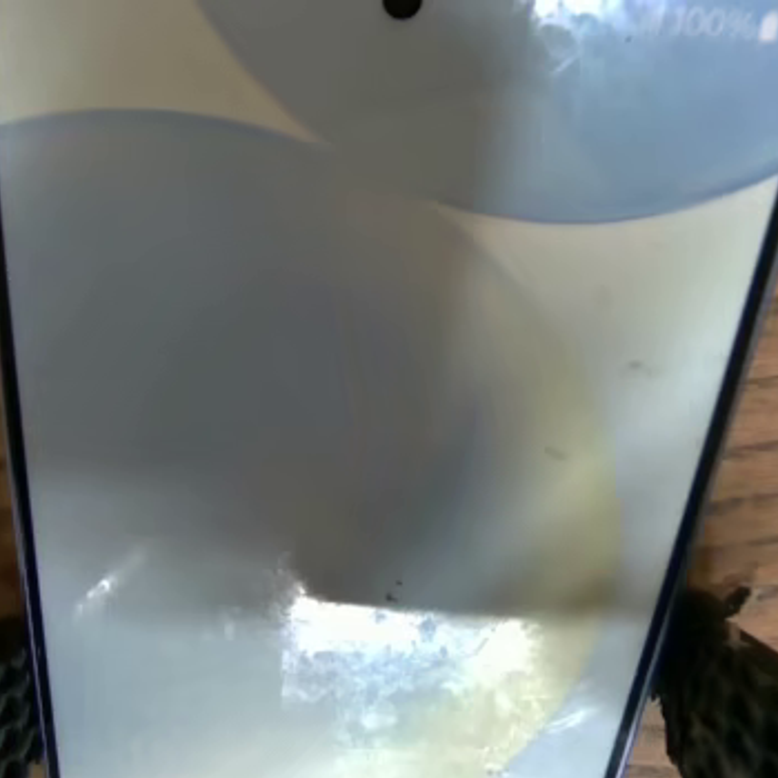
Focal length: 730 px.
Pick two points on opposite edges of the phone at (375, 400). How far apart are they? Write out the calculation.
Real size ≈ 7.9 cm
Edges: (3, 400), (732, 400)
Size in the image = 732 − 3 = 729 px
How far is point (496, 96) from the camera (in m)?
0.064
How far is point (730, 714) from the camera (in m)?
0.082
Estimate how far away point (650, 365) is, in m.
0.074
